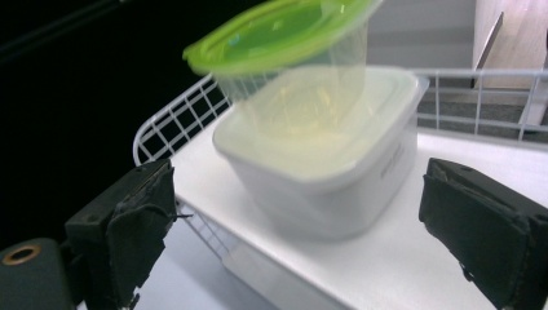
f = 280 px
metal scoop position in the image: not in view
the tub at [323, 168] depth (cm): 15.0
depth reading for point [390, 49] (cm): 167.2
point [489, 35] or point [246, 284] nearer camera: point [246, 284]
